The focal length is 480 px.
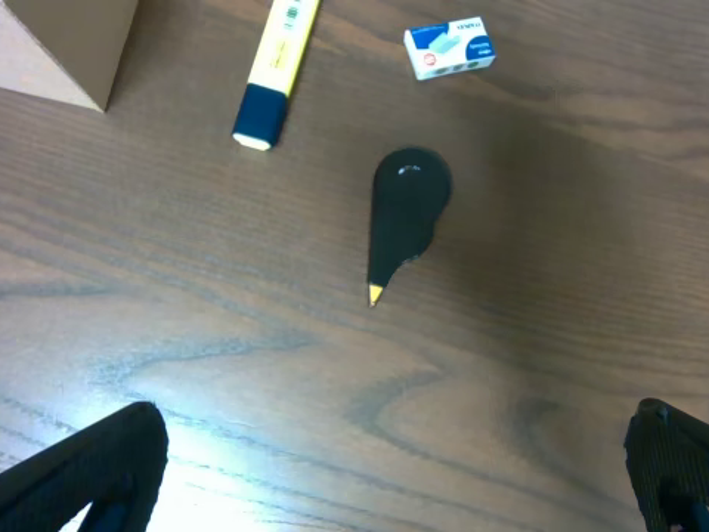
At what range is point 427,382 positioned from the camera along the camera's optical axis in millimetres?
288

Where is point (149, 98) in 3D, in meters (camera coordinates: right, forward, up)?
(-0.121, 0.292, 0.100)

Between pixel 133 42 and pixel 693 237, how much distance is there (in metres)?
0.39

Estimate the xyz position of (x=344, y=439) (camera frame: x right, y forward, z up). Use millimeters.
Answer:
(-5, 278, -100)

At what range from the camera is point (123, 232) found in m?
0.28

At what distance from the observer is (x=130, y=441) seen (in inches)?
3.48

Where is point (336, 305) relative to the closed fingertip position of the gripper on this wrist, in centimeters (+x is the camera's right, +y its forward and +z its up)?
(-1.7, 19.3, 1.1)

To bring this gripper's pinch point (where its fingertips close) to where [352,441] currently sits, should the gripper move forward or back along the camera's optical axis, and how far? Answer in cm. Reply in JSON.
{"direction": "forward", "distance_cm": 18.4}

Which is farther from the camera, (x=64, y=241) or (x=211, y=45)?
(x=211, y=45)

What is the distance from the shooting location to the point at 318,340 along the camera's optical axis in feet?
0.93

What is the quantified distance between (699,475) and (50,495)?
0.311 ft

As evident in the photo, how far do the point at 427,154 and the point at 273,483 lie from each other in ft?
0.69

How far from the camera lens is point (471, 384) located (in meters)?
0.29

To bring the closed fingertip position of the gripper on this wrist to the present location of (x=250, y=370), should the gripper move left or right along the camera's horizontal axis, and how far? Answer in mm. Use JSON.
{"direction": "left", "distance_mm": 65}

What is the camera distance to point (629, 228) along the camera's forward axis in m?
0.32

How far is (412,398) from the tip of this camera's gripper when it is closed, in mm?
198

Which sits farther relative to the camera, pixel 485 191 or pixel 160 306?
pixel 485 191

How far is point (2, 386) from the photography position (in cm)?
26.4

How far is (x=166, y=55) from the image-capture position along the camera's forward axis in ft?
0.97

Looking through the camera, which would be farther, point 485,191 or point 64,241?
point 485,191

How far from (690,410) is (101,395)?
36.5 centimetres

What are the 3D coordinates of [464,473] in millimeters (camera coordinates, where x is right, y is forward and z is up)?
(66, 283, -125)

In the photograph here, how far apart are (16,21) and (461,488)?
0.31 meters

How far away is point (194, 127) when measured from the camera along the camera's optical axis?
0.960 feet

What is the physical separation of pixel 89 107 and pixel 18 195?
2.46 inches
